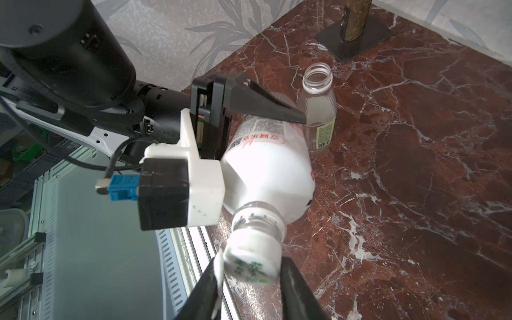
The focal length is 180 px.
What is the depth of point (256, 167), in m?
0.116
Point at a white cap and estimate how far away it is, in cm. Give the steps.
Position in the image: (253, 252)
Opposite edges: (225, 248), (280, 264)
Apparent size = √((280 − 225)² + (264 − 248)²) = 57 px
Physical size ≈ 2.7 cm
Distance from the camera = focal length × physical size ÷ apparent size = 180 × 2.7 ÷ 57 = 8.5 cm
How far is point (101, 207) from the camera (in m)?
0.553
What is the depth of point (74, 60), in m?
0.109
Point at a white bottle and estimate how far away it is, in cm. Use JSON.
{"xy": [265, 164], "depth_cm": 11.5}
